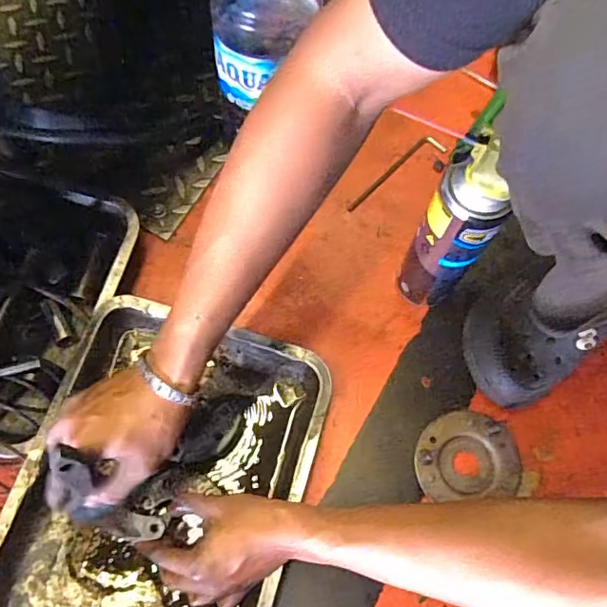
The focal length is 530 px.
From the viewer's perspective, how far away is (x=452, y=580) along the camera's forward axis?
1.141 ft

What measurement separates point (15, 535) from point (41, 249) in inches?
11.48

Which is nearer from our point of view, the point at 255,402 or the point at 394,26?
the point at 394,26

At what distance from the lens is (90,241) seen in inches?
23.35

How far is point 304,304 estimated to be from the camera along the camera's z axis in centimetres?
61.6

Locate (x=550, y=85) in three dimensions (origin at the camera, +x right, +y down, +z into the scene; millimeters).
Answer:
(103, -90, 233)

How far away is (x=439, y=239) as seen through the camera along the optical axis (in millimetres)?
491

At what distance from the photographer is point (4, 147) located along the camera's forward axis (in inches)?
24.55

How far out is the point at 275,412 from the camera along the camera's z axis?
0.559 metres

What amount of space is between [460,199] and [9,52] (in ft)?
1.973

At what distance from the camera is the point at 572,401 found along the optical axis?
591 millimetres

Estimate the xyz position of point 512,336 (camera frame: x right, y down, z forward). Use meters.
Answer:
(0.221, 0.036, 0.567)

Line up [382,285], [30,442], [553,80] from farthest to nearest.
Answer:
[382,285], [30,442], [553,80]

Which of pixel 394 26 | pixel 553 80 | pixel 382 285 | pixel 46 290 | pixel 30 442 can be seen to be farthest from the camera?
pixel 382 285

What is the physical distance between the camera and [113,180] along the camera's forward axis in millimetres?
658

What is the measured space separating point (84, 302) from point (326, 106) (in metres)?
0.368

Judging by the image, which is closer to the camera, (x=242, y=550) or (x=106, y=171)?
(x=242, y=550)

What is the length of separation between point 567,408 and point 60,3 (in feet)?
2.635

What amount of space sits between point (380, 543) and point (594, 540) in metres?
0.143

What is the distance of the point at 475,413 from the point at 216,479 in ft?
0.923

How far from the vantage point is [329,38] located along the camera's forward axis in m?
0.344

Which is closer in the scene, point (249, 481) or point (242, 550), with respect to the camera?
point (242, 550)

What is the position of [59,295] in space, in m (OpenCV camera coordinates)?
(-0.262, -0.007, 0.574)
